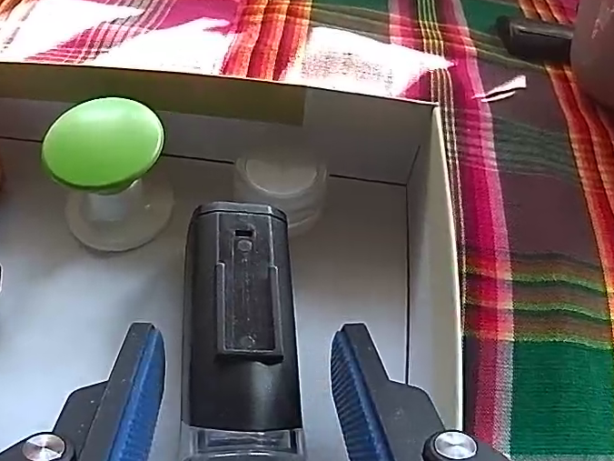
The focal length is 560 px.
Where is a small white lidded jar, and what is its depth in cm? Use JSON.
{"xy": [281, 182], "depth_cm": 15.2}
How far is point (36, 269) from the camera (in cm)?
15.6
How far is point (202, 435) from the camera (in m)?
0.109
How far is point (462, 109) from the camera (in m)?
0.202
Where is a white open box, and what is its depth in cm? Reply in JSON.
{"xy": [433, 227], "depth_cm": 13.7}
